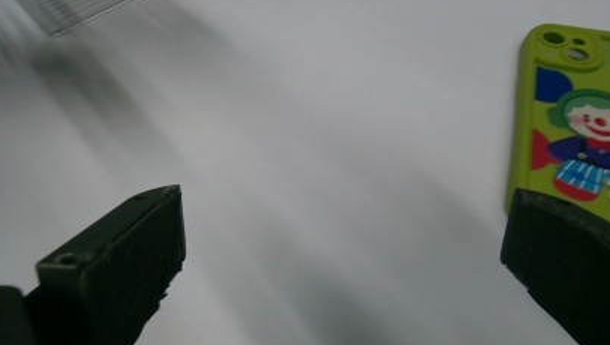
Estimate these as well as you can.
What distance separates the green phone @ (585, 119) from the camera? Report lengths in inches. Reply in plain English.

From the lens, the green phone @ (585, 119) is about 7 in away.

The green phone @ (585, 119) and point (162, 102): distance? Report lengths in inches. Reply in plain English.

A string stretched from the green phone @ (585, 119) to point (162, 102) would measure 10 in.

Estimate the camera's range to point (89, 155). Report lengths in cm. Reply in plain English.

In this image, the depth of point (89, 155) is roughly 20 cm.

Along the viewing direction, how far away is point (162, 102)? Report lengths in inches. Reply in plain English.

Seen from the camera, point (162, 102) lies at a depth of 9 in.

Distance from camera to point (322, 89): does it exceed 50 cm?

no

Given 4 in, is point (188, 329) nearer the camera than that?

no

